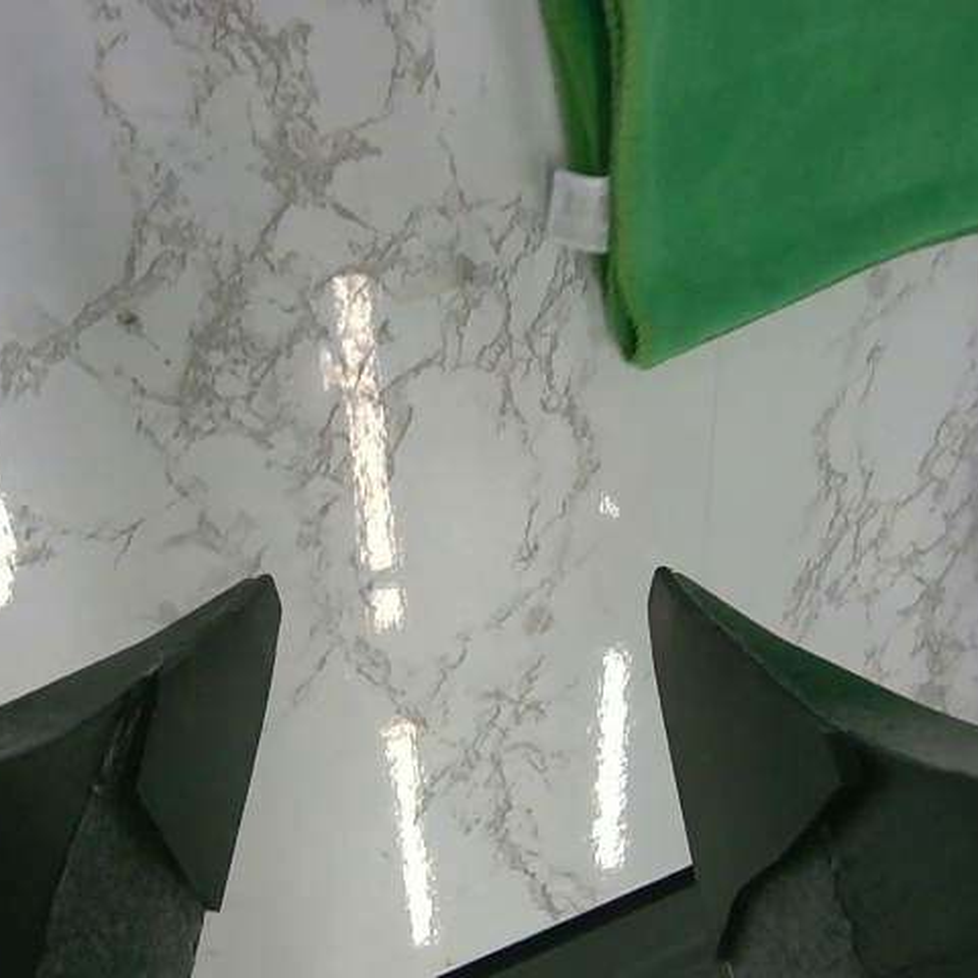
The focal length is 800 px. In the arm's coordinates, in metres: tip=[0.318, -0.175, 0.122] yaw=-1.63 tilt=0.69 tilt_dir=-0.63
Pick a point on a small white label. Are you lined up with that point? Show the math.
Small white label: at (581, 198)
Where the gripper would land if it went straight down: (315, 450)
Offset right in the image ~ 0.090 m
Offset up in the image ~ 0.073 m
Image right, in the arm's axes = (cos(yaw), sin(yaw)) = (cos(-1.63), sin(-1.63)) = (-0.059, -0.998)
Image up, in the arm's axes = (-sin(yaw), cos(yaw)) = (0.998, -0.059)
Move = offset right * image right + offset up * image up = 0.090 * (-0.059, -0.998) + 0.073 * (0.998, -0.059) = (0.068, -0.094) m
Target = tip + move = (0.318, -0.175) + (0.068, -0.094) = (0.386, -0.269) m
Length of the move = sqrt(0.068**2 + (-0.094)**2) = 0.116 m
Lined up (within 0.02 m)? 0.116 >= 0.02, so no
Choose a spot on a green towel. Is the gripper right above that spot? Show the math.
Green towel: at (785, 143)
Where the gripper would land if it went straight down: (315, 450)
Offset right in the image ~ 0.155 m
Offset up in the image ~ 0.090 m
Image right, in the arm's axes = (cos(yaw), sin(yaw)) = (cos(-1.63), sin(-1.63)) = (-0.059, -0.998)
Image up, in the arm's axes = (-sin(yaw), cos(yaw)) = (0.998, -0.059)
Move = offset right * image right + offset up * image up = 0.155 * (-0.059, -0.998) + 0.090 * (0.998, -0.059) = (0.081, -0.160) m
Target = tip + move = (0.318, -0.175) + (0.081, -0.160) = (0.399, -0.335) m
Length of the move = sqrt(0.081**2 + (-0.160)**2) = 0.179 m
Lined up (within 0.02 m)? 0.179 >= 0.02, so no
